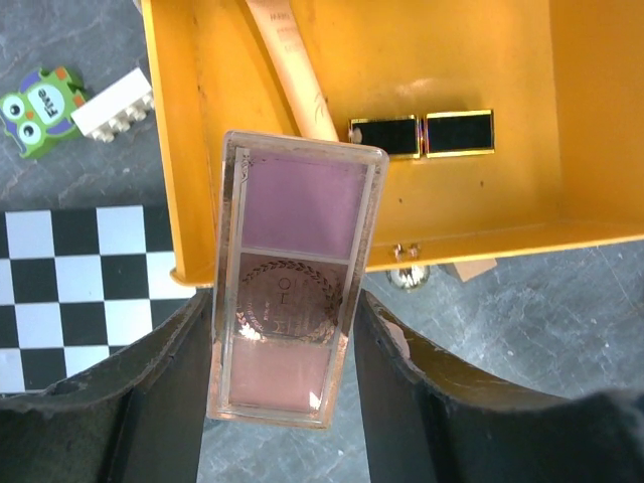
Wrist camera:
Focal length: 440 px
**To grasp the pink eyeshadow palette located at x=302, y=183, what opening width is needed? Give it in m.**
0.045 m

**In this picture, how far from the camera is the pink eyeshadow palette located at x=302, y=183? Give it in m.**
0.123 m

